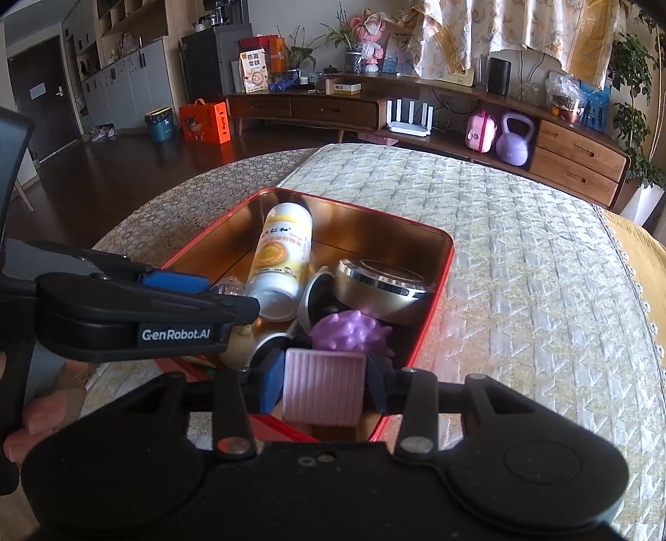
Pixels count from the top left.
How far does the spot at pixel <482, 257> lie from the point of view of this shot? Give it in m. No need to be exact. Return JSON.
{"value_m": 0.3}

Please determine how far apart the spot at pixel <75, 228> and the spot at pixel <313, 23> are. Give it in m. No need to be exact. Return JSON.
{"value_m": 2.0}

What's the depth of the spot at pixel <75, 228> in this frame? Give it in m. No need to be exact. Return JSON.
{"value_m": 1.4}

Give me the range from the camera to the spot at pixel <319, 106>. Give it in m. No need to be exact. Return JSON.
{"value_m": 1.6}

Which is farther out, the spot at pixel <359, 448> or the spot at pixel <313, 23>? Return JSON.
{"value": "spot at pixel <313, 23>"}

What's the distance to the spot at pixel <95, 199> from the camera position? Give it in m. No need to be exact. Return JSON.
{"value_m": 1.6}

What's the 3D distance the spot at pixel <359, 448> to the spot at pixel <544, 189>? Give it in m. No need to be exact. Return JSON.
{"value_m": 0.5}

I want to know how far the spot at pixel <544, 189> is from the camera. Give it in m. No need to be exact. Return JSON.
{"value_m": 0.4}

